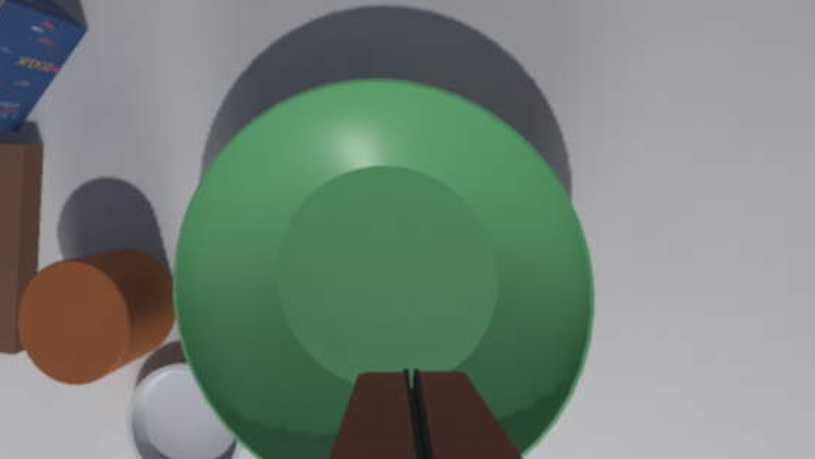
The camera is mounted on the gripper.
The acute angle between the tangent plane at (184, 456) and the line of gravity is 90°.
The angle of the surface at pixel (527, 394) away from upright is 42°.
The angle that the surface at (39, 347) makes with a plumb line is 90°.
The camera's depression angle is 82°.
